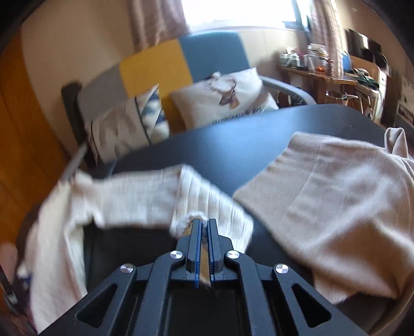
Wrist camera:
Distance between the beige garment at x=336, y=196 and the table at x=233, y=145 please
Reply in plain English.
Straight-line distance, the beige garment at x=336, y=196 to the table at x=233, y=145: 9 in.

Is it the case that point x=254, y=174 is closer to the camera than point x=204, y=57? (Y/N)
Y

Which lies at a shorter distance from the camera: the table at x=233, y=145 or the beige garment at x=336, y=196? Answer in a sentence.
Comparing how far the table at x=233, y=145 and the beige garment at x=336, y=196 are from the camera, the nearer is the beige garment.

